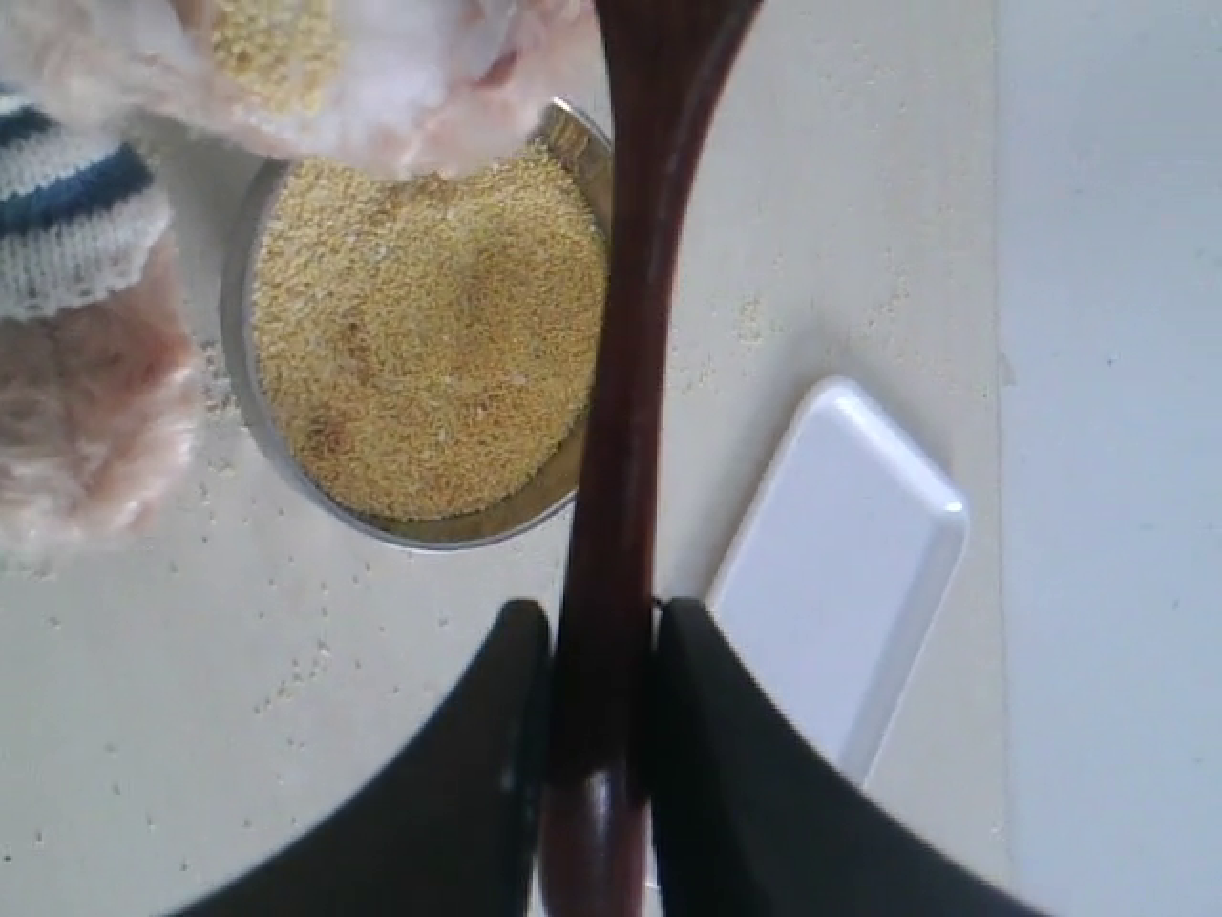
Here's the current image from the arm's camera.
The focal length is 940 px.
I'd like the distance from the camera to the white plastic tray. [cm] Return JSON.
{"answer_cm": 51.3}
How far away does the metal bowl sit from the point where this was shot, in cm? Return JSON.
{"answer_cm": 28.0}
